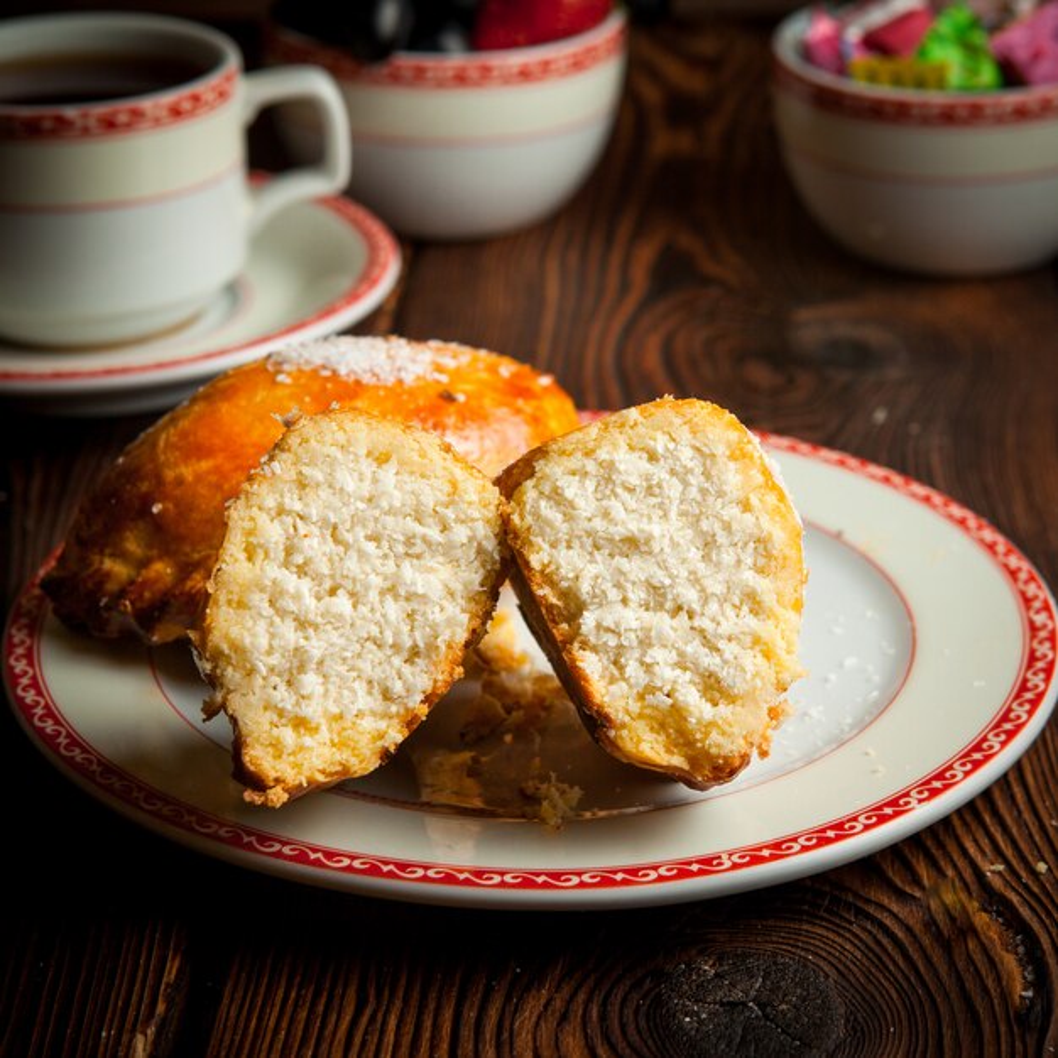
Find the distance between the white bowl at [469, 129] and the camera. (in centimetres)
about 77.9cm

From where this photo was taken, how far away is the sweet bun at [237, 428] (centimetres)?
about 56.7cm

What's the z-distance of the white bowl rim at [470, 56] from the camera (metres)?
about 0.772m

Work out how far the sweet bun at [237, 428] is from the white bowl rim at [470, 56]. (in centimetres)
about 24.3cm

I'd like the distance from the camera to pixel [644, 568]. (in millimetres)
about 513mm

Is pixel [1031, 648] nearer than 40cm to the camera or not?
no

